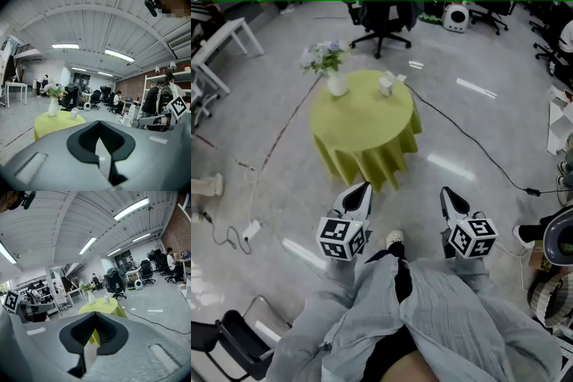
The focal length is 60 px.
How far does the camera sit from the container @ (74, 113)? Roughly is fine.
2 ft, roughly.
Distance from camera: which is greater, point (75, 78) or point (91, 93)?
Point (75, 78) sits farther back.
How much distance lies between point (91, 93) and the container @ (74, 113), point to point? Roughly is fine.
My estimate is 10 ft.
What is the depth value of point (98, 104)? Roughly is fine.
Around 14 ft.
